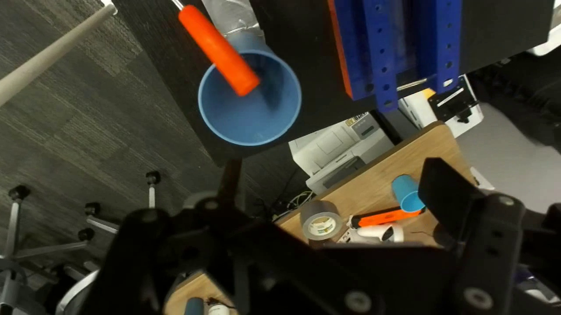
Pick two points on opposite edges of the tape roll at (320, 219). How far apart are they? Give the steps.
Physical size ≈ 10.7 cm
Edges: (301, 224), (338, 215)
Size in pixels = √((338 − 301)² + (224 − 215)²) = 38 px
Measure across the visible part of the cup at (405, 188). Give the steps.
Physical size ≈ 10.5 cm
Edges: (401, 175), (413, 211)
Size in pixels = √((413 − 401)² + (211 − 175)²) = 38 px
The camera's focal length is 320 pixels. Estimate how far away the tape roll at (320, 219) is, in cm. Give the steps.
Depth = focal length × physical size ÷ size in pixels = 320 × 10.7 ÷ 38 = 90.1 cm
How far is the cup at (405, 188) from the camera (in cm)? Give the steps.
Depth = focal length × physical size ÷ size in pixels = 320 × 10.5 ÷ 38 = 88.4 cm
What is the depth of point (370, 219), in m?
0.97
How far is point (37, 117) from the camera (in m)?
1.40
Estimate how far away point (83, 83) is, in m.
1.34
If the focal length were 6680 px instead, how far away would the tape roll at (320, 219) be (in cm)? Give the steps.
Depth = focal length × physical size ÷ size in pixels = 6680 × 10.7 ÷ 38 = 1880.9 cm
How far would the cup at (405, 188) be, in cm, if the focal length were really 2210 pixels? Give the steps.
Depth = focal length × physical size ÷ size in pixels = 2210 × 10.5 ÷ 38 = 610.7 cm
